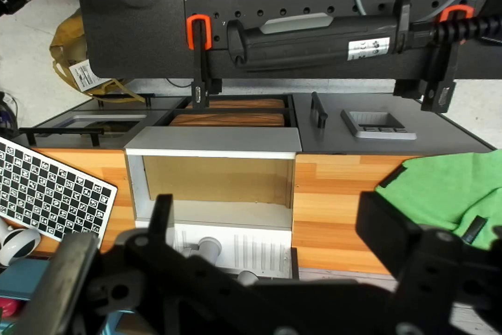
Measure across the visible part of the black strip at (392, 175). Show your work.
Actual size ≈ 4.9 cm
Edges: (381, 186), (403, 166)
Size in pixels = √((403 - 381)² + (186 - 166)²) = 30 px
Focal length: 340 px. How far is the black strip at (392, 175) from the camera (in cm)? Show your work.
Depth = focal length · actual size / size in pixels = 340 · 4.9 / 30 = 55.5 cm
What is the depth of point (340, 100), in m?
1.007
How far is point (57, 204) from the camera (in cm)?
79.2
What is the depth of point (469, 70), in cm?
42.7
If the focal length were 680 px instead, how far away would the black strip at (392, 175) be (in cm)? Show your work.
Depth = focal length · actual size / size in pixels = 680 · 4.9 / 30 = 111.1 cm
